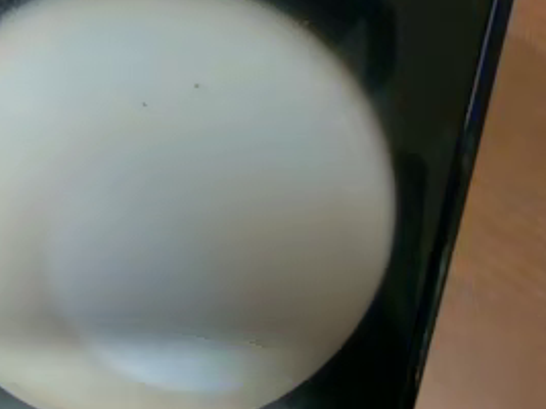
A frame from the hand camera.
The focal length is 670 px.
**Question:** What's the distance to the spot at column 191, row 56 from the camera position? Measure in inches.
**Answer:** ~3.0 inches

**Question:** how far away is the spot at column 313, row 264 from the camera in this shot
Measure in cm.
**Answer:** ~8.8 centimeters

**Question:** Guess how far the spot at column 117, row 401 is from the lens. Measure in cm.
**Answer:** ~8.9 centimeters

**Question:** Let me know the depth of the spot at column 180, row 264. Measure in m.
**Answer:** ~0.085 meters

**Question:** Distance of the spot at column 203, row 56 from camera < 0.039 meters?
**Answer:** no

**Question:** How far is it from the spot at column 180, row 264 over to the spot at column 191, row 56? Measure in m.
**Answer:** ~0.026 meters

